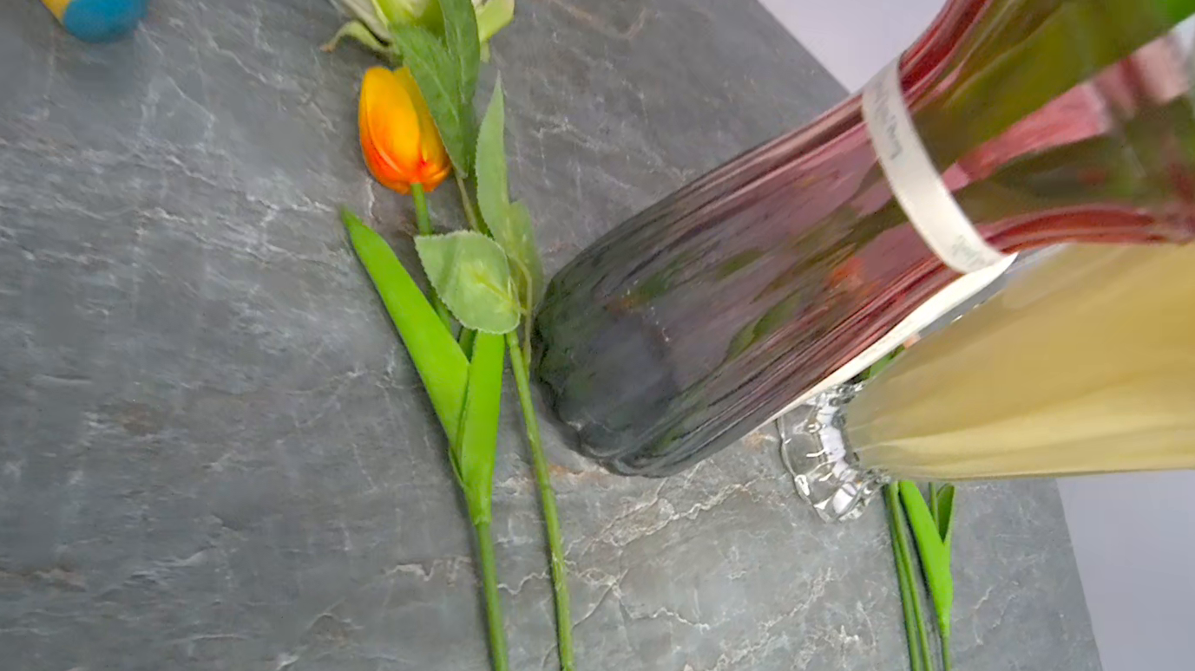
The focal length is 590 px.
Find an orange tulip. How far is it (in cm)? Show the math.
Location: (403, 150)
Opposite edges: (361, 143), (431, 118)
Apparent size = √((431 - 361)² + (143 - 118)²) = 74 px
True size ≈ 2.8 cm
Depth = focal length · true size / apparent size = 590 · 2.8 / 74 = 22.3 cm
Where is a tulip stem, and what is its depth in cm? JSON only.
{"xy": [514, 342], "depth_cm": 24.3}
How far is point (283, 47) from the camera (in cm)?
22.9
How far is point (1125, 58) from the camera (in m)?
0.108
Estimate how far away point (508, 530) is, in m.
0.232
